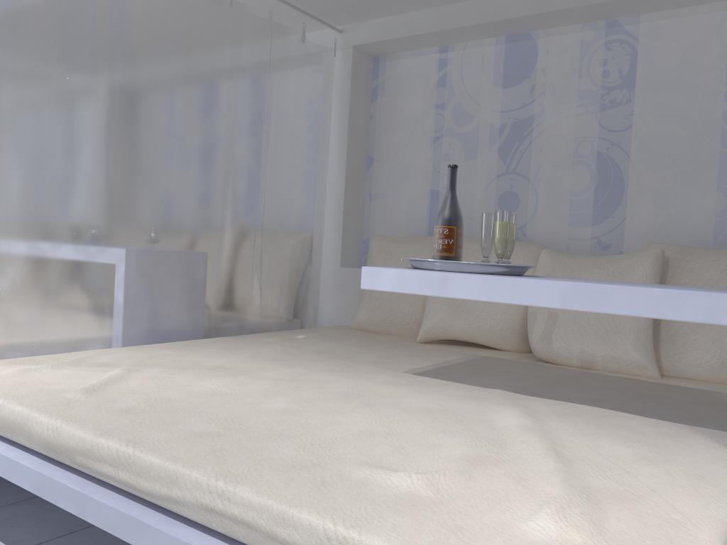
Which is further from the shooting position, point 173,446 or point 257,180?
point 257,180

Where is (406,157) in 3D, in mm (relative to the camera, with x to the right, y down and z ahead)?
(231, -621, 3389)

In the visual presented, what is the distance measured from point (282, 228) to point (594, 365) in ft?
5.23

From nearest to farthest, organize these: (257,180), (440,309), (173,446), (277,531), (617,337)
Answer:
(277,531)
(173,446)
(617,337)
(440,309)
(257,180)

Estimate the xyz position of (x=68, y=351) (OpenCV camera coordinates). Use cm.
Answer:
(-106, 29, 227)

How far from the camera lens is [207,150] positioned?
271cm

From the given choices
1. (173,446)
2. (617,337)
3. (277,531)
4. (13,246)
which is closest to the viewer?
(277,531)

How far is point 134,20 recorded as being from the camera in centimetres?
236

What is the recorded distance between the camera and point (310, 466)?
113 cm

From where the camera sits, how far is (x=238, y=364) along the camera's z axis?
2.06 metres

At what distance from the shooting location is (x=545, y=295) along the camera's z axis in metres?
1.50

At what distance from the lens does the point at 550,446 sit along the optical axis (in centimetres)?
129

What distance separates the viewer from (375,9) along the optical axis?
3137 mm

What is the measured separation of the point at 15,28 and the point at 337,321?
1.98 metres

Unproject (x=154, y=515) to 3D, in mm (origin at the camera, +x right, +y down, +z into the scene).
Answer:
(-373, 434, 1125)

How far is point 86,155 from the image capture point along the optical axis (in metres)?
2.26

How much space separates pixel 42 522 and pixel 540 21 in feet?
8.97

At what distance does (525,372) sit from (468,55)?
174 cm

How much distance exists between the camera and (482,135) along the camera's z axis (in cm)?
314

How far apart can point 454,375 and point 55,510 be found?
4.14 ft

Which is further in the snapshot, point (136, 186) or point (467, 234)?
point (467, 234)

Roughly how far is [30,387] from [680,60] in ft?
8.76

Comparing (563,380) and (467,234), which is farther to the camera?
(467,234)
